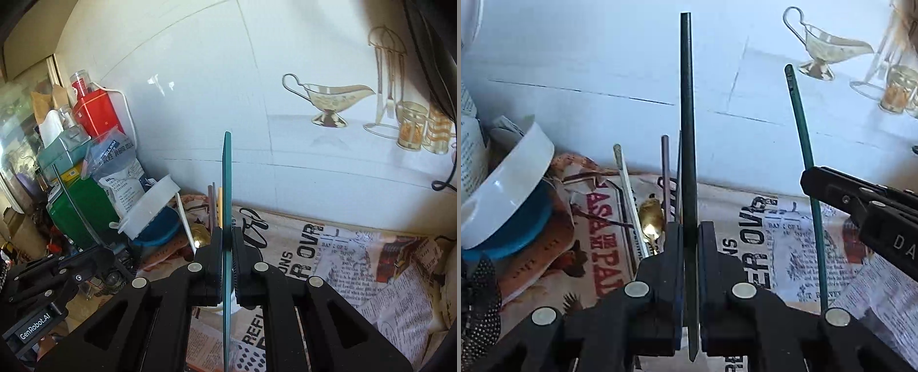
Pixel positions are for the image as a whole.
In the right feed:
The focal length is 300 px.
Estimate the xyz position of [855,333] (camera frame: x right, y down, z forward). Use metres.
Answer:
(0.041, 0.038, 0.060)

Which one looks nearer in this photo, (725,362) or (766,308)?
(766,308)

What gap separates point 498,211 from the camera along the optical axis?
0.25 m

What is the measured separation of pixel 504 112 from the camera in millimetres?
378

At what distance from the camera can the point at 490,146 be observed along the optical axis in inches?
12.69

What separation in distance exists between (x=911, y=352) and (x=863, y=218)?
443 mm

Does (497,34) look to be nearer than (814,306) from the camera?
Yes

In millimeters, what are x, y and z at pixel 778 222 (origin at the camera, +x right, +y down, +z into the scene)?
(151, 64, 498)

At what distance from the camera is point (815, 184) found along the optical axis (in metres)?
0.17

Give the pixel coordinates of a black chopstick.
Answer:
(686,113)

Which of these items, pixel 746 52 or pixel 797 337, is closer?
pixel 797 337

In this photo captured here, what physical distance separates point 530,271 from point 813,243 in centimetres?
43.4

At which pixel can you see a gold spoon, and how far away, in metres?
(651, 217), 0.284 metres

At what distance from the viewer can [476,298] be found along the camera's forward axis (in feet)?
0.86

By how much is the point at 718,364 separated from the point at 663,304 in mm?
306

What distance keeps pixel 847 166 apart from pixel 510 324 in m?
0.54

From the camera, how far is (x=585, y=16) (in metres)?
0.29

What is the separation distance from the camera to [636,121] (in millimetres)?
391

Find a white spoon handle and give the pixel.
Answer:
(626, 193)

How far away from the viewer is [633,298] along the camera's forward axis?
7.7cm
